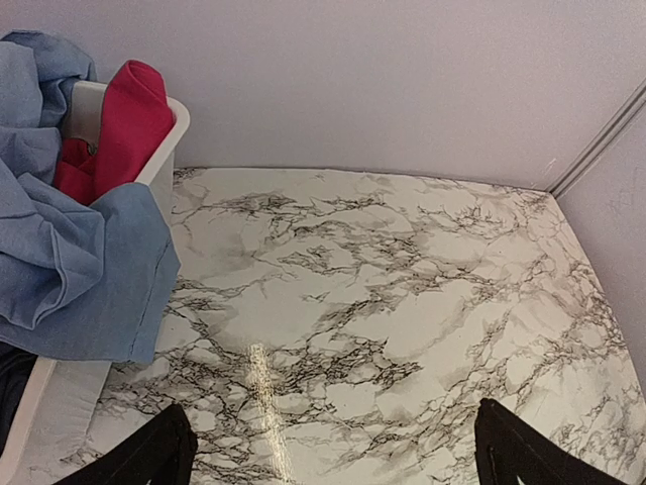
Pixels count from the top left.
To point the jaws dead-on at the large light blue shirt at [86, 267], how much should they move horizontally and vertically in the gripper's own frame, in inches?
You'd move 4.8 inches to the left and 0.8 inches up.
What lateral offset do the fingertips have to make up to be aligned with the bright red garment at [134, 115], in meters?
Maybe 0.167 meters to the left.
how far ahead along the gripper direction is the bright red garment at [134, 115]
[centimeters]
Looks like 20.4 centimeters.
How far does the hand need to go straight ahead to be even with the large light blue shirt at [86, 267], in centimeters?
Looks like 6.0 centimeters.
